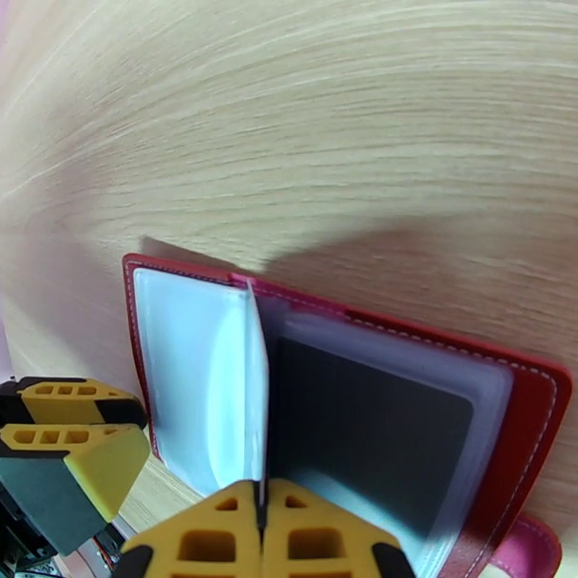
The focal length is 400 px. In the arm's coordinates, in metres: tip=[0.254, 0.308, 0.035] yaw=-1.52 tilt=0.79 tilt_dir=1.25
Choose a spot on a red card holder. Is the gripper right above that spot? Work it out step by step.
Red card holder: at (541, 390)
Where the gripper would land: (322, 459)
Error right in the image ~ 0.054 m
Error up in the image ~ 0.034 m
Image right, in the arm's axes = (cos(yaw), sin(yaw)) = (cos(-1.52), sin(-1.52)) = (0.051, -0.999)
Image up, in the arm's axes = (-sin(yaw), cos(yaw)) = (0.999, 0.051)
Move = error right * image right + error up * image up = 0.054 * (0.051, -0.999) + 0.034 * (0.999, 0.051) = (0.037, -0.052) m
Target = tip + move = (0.254, 0.308) + (0.037, -0.052) = (0.291, 0.256) m
Distance to move = sqrt(0.037**2 + (-0.052)**2) = 0.064 m
Lined up (within 0.02 m)? 0.064 >= 0.02, so no
